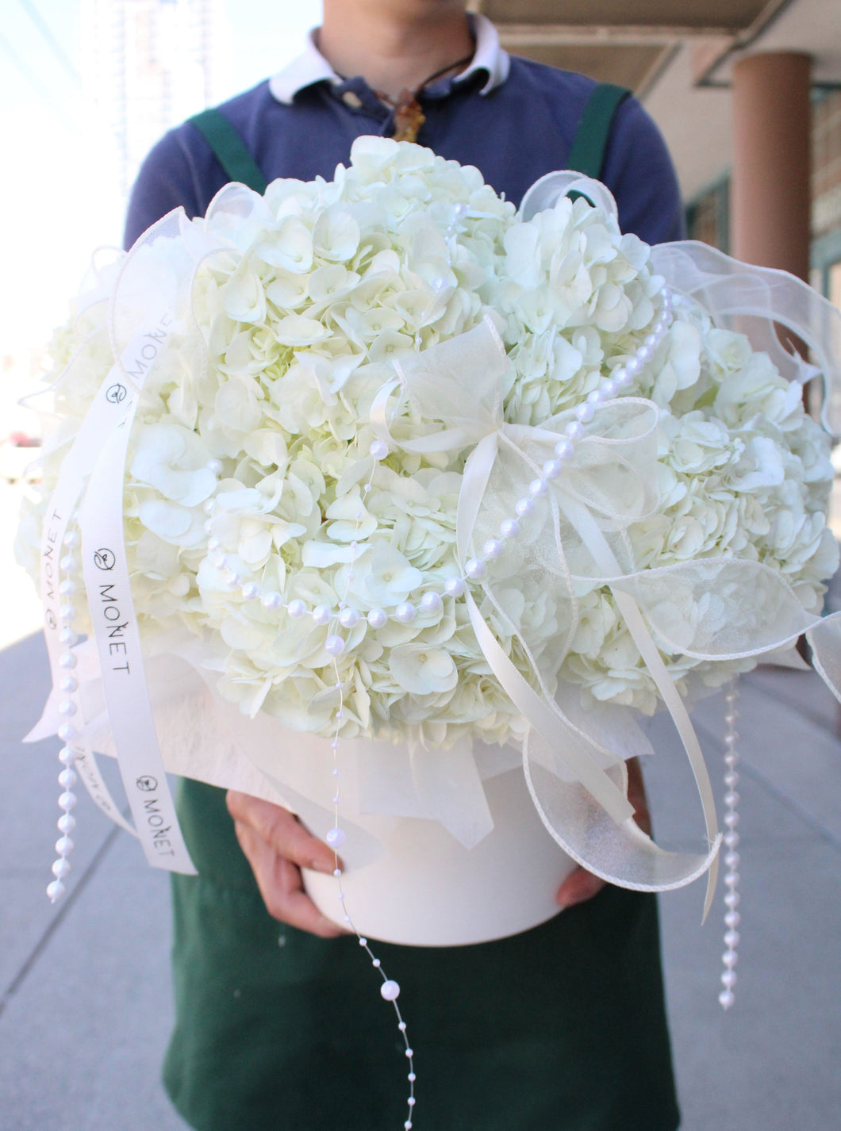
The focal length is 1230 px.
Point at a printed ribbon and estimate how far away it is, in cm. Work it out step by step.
Position in the image: (109, 557)
Edges: (150, 860), (159, 223)
Size in the image = sqrt((159 - 150)**2 + (860 - 223)**2) = 637 px
Real size ~ 38.0 cm
Distance from the camera = focal length * real size / size in the image = 1230 * 38.0 / 637 = 73.4 cm
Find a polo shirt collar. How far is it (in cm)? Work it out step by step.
Position in the image: (325, 72)
Edges: (268, 82), (506, 55)
Size in the image = sqrt((506 - 268)**2 + (82 - 55)**2) = 240 px
Real size ~ 20.4 cm
Distance from the camera = focal length * real size / size in the image = 1230 * 20.4 / 240 = 104.5 cm
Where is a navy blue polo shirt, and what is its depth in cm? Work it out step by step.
Position in the image: (451, 130)
Edges: (158, 143), (660, 139)
Size in the image = sqrt((660 - 158)**2 + (143 - 139)**2) = 502 px
Real size ~ 42.4 cm
Distance from the camera = focal length * real size / size in the image = 1230 * 42.4 / 502 = 103.9 cm
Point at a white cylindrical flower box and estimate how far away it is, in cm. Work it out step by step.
Position in the image: (451, 876)
Edges: (320, 908), (562, 852)
Size in the image = sqrt((562 - 320)**2 + (908 - 852)**2) = 248 px
Real size ~ 17.1 cm
Distance from the camera = focal length * real size / size in the image = 1230 * 17.1 / 248 = 84.8 cm
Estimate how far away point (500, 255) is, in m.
0.783
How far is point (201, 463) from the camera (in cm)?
72.0
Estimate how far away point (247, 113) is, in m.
1.043
